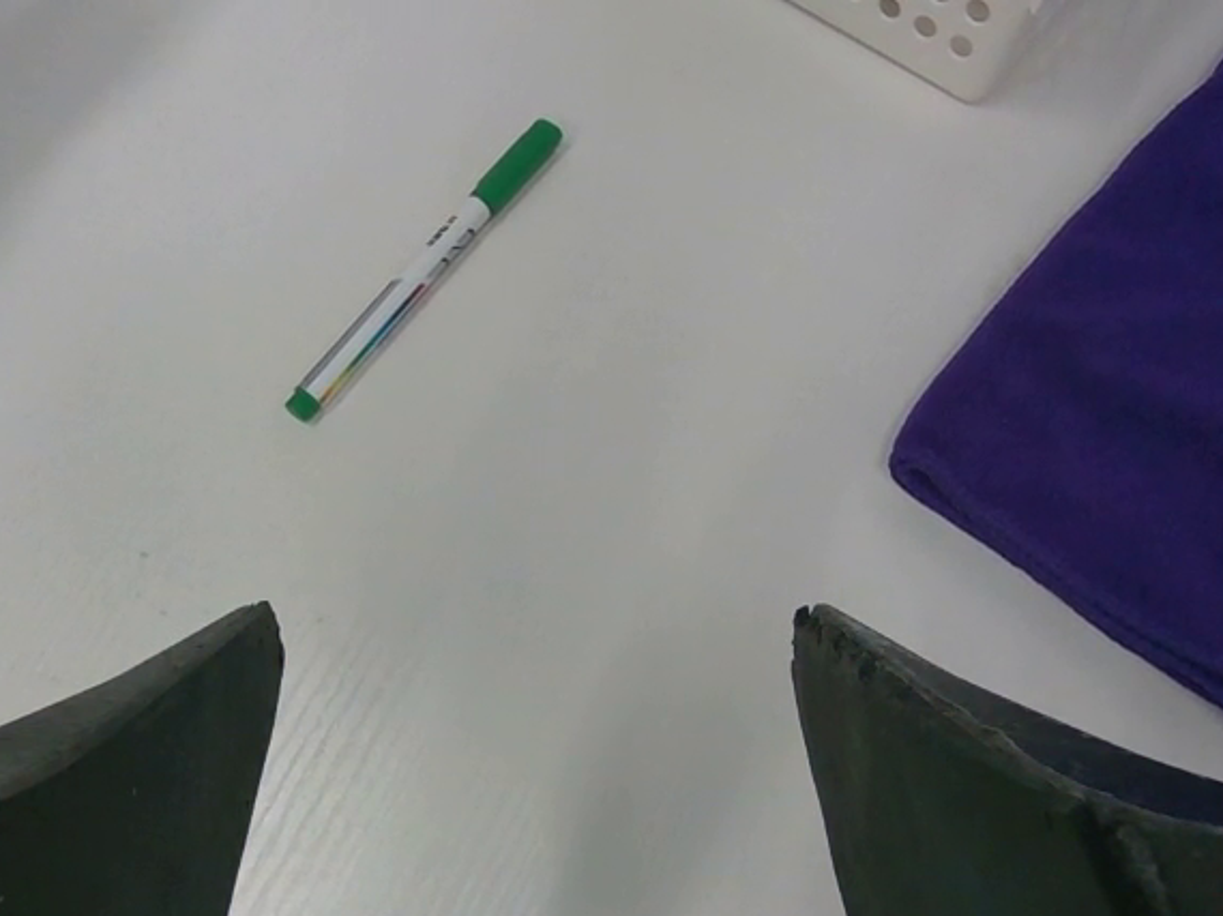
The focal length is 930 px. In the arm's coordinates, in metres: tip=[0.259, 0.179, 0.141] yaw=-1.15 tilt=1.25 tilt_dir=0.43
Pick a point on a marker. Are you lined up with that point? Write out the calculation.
Marker: at (316, 395)
Where the gripper would land if it went straight down: (552, 734)
Error right in the picture ≈ -0.077 m
Error up in the picture ≈ 0.108 m
Picture right, in the arm's axes = (cos(yaw), sin(yaw)) = (cos(-1.15), sin(-1.15)) = (0.408, -0.913)
Picture up, in the arm's axes = (-sin(yaw), cos(yaw)) = (0.913, 0.408)
Move = error right × picture right + error up × picture up = -0.077 × (0.408, -0.913) + 0.108 × (0.913, 0.408) = (0.067, 0.114) m
Goal = tip + move = (0.259, 0.179) + (0.067, 0.114) = (0.326, 0.293) m
Length of the move = √(0.067² + 0.114²) = 0.132 m
Lined up (within 0.02 m)? 0.132 ≥ 0.02, so no
